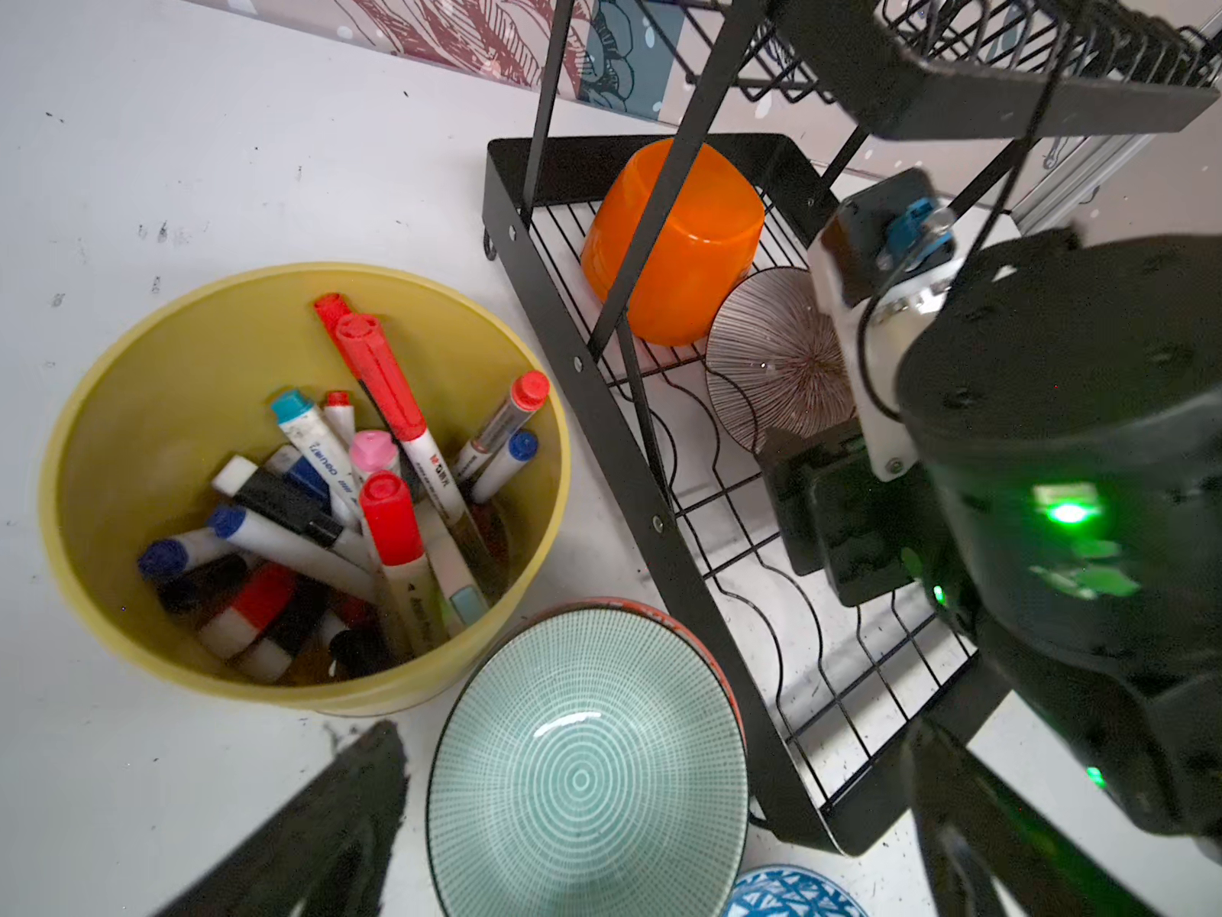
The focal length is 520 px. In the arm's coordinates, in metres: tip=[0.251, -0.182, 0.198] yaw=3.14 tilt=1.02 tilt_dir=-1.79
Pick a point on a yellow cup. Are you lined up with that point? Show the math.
Yellow cup: pixel (160, 380)
Going straight down, the gripper lands at: (526, 755)
Offset right in the image ≈ -0.120 m
Offset up in the image ≈ 0.082 m
Image right, in the arm's axes = (cos(yaw), sin(yaw)) = (cos(3.14), sin(3.14)) = (-1.000, 0.002)
Image up, in the arm's axes = (-sin(yaw), cos(yaw)) = (-0.002, -1.000)
Move = offset right · image right + offset up · image up = -0.120 · (-1.000, 0.002) + 0.082 · (-0.002, -1.000) = (0.120, -0.082) m
Target = tip + move = (0.251, -0.182) + (0.120, -0.082) = (0.371, -0.264) m
Length of the move = √(0.120² + (-0.082)²) = 0.145 m
Lined up (within 0.02 m)? 0.145 ≥ 0.02, so no
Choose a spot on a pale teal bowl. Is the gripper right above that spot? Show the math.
Pale teal bowl: pixel (586, 769)
Going straight down, the gripper lands at: (526, 755)
Offset right in the image ≈ 0.027 m
Offset up in the image ≈ -0.005 m
Image right, in the arm's axes = (cos(yaw), sin(yaw)) = (cos(3.14), sin(3.14)) = (-1.000, 0.002)
Image up, in the arm's axes = (-sin(yaw), cos(yaw)) = (-0.002, -1.000)
Move = offset right · image right + offset up · image up = 0.027 · (-1.000, 0.002) + (-0.005) · (-0.002, -1.000) = (-0.027, 0.005) m
Target = tip + move = (0.251, -0.182) + (-0.027, 0.005) = (0.224, -0.177) m
Length of the move = √((-0.027)² + 0.005²) = 0.027 m
Lined up (within 0.02 m)? 0.027 ≥ 0.02, so no
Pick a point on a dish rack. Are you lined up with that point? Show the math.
Dish rack: pixel (659, 509)
Going straight down, the gripper lands at: (526, 755)
Offset right in the image ≈ 0.053 m
Offset up in the image ≈ 0.102 m
Image right, in the arm's axes = (cos(yaw), sin(yaw)) = (cos(3.14), sin(3.14)) = (-1.000, 0.002)
Image up, in the arm's axes = (-sin(yaw), cos(yaw)) = (-0.002, -1.000)
Move = offset right · image right + offset up · image up = 0.053 · (-1.000, 0.002) + 0.102 · (-0.002, -1.000) = (-0.053, -0.102) m
Target = tip + move = (0.251, -0.182) + (-0.053, -0.102) = (0.198, -0.284) m
Length of the move = √((-0.053)² + (-0.102)²) = 0.115 m
Lined up (within 0.02 m)? 0.115 ≥ 0.02, so no
